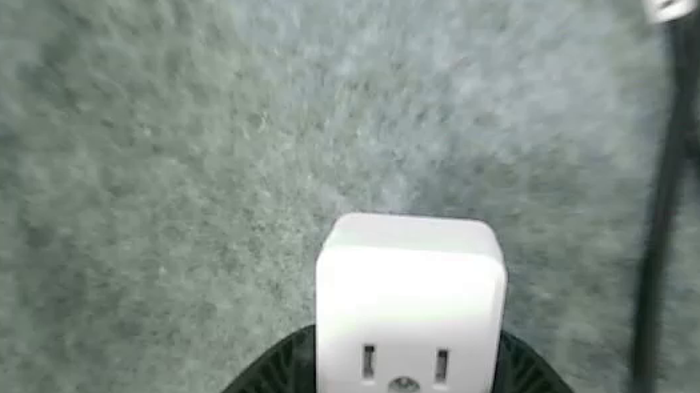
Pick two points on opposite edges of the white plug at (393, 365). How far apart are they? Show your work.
Real size ~ 3.3 cm
Edge pixels: (316, 361), (494, 372)
Size in the image = sqrt((494 - 316)**2 + (372 - 361)**2) = 178 px
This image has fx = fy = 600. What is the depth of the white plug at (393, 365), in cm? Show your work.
Distance from the camera = focal length * real size / size in the image = 600 * 3.3 / 178 = 11.1 cm
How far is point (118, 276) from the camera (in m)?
0.159
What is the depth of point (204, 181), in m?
0.154
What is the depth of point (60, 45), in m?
0.152
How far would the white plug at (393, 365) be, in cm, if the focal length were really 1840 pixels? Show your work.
Distance from the camera = focal length * real size / size in the image = 1840 * 3.3 / 178 = 34.1 cm
